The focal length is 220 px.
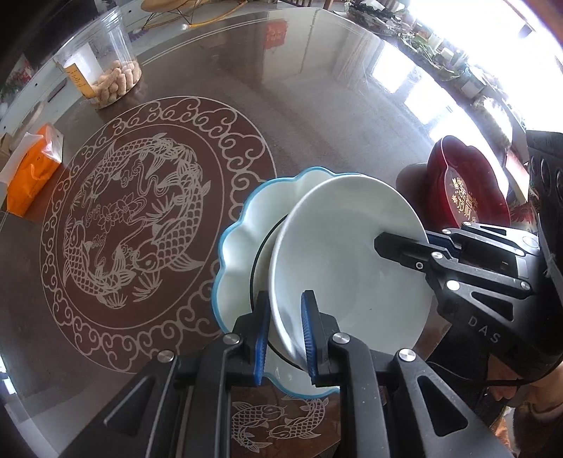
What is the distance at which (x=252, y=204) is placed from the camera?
151mm

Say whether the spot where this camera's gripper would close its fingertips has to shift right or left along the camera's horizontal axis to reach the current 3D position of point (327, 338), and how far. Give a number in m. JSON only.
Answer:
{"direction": "right", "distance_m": 0.018}

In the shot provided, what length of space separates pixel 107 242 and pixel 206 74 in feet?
0.869

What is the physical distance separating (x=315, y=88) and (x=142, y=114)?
0.244 meters

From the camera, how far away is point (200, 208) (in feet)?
0.649

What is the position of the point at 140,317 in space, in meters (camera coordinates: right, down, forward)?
(-0.143, 0.074, 0.171)

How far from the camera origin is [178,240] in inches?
7.48

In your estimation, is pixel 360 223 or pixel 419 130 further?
pixel 419 130

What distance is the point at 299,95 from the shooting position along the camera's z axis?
240mm

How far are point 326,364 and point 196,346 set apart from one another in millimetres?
153

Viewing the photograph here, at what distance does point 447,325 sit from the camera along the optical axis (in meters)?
0.207

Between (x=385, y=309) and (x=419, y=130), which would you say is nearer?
(x=385, y=309)

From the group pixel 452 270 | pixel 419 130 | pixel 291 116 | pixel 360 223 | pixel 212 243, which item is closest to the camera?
pixel 452 270

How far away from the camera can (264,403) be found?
0.170 m

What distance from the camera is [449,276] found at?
92 millimetres

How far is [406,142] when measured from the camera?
248 millimetres

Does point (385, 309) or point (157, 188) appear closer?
point (385, 309)

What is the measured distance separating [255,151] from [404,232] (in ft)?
0.546

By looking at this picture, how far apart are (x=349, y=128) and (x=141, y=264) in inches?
11.20

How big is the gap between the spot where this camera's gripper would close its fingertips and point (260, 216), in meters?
0.061

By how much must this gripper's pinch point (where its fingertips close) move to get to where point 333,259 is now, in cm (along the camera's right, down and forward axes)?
(3.4, -2.3, 1.7)

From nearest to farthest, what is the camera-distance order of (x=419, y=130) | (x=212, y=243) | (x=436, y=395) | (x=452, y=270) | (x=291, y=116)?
(x=436, y=395) < (x=452, y=270) < (x=212, y=243) < (x=291, y=116) < (x=419, y=130)

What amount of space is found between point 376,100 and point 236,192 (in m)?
0.259

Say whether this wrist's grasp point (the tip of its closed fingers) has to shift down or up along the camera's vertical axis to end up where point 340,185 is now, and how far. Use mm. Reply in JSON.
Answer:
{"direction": "up", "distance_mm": 67}

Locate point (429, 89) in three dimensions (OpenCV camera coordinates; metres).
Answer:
(0.312, -0.330, 0.298)

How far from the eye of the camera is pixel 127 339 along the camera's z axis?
0.164 m

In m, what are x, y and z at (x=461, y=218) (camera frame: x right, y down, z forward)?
(0.233, -0.031, 0.214)
